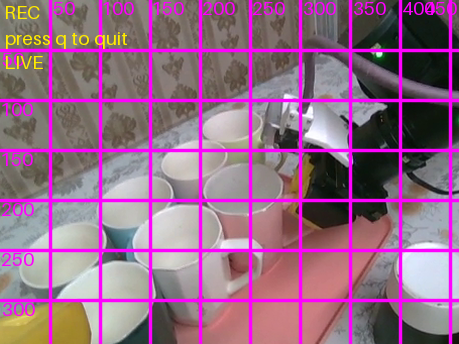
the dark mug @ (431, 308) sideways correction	11.6 centimetres to the right
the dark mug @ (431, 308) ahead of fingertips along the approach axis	15.3 centimetres
